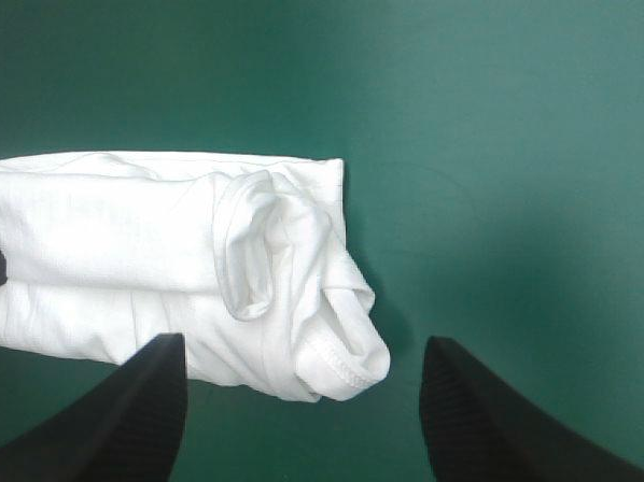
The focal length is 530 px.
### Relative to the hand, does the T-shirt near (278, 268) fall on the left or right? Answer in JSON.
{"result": "left"}

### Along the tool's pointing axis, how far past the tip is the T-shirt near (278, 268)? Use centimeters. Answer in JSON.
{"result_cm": 11.7}

